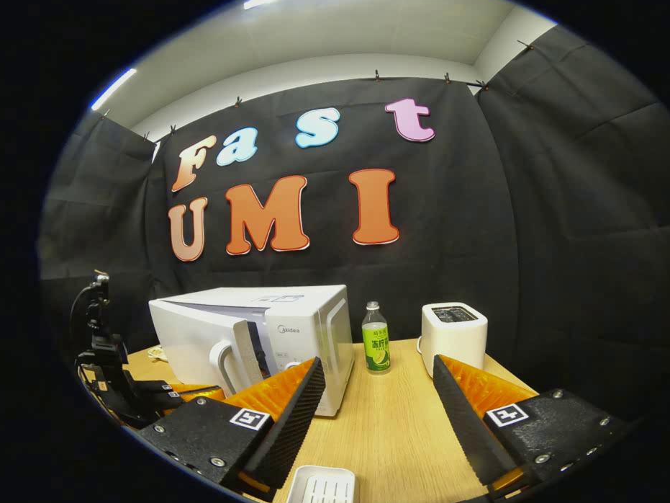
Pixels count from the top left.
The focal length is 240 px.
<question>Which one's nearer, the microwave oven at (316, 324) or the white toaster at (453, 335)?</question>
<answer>the microwave oven</answer>
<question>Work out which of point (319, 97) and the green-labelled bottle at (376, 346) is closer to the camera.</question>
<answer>the green-labelled bottle at (376, 346)</answer>
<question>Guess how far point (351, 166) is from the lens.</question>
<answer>around 74.1 centimetres</answer>
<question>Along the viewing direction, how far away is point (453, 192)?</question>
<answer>around 67.5 centimetres</answer>
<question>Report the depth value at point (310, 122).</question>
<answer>around 78.4 centimetres</answer>
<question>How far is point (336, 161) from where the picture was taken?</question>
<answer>around 75.1 centimetres</answer>
